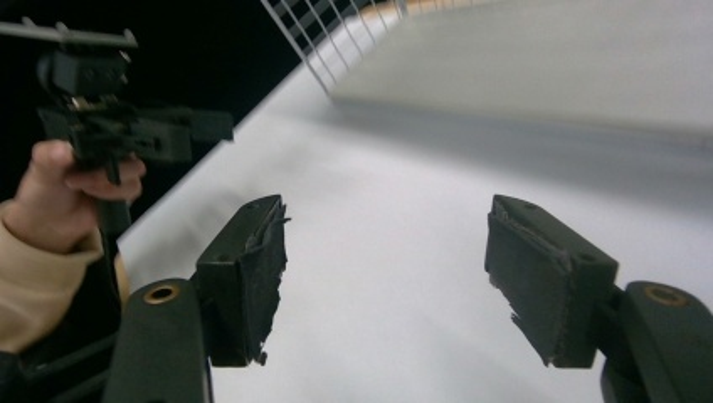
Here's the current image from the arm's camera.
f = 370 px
How far is the surface at <567, 19> from where the picture was taken? No need to be exact.
279 millimetres
Of the surface at <244, 229> and the surface at <660, 29>, which sits deeper in the scene?
The surface at <660, 29>
How far off is the surface at <308, 126> from whoever took this picture? No need to be exact.
424 millimetres
Estimate depth: the surface at <552, 329>. No need to be exact.
73 millimetres
Which is farther from the spot the photo was taken from, the surface at <367, 89> or the surface at <231, 356>?
The surface at <367, 89>
Any idea how far the surface at <231, 356> is from the surface at <244, 229>? No need to be exact.
26 millimetres
